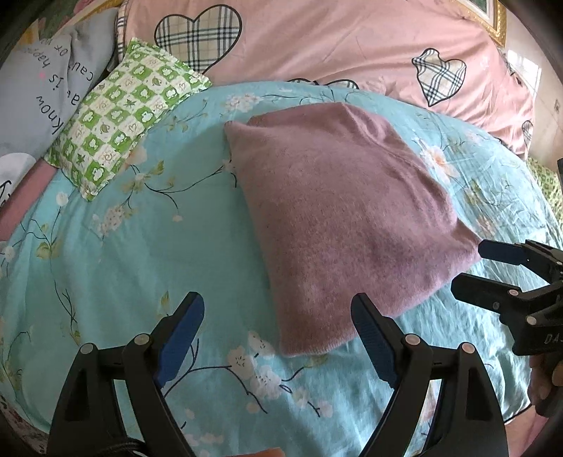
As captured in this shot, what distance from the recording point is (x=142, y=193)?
26.9 cm

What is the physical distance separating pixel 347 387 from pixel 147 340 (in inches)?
6.30

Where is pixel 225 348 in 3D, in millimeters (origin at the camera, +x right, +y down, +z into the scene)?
(-46, 98, 165)

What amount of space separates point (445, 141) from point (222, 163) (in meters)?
0.497

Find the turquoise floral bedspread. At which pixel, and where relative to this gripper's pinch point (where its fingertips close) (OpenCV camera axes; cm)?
(141, 246), offset (-16.4, -2.1, 9.0)

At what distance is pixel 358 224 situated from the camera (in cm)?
17.6

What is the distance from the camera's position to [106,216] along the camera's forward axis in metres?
0.245

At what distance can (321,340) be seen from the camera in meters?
0.147

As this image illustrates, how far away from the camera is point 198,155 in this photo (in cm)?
30.7

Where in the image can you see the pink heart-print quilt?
[334, 45]

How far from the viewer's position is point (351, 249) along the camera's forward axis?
0.170 meters

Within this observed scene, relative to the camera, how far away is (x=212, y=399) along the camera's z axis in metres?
0.135

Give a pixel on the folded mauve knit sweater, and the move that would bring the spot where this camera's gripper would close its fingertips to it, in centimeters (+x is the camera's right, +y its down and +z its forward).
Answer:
[348,224], offset (5.9, -4.4, 4.6)

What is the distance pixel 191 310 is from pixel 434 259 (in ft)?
0.688

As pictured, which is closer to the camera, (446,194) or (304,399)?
(304,399)

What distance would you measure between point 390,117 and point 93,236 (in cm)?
58.4

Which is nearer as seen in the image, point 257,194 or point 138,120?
point 257,194

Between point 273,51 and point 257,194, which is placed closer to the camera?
point 257,194

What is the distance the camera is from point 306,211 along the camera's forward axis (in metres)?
0.183

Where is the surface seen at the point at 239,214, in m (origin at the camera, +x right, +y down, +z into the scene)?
(-0.047, -0.025, 0.251)
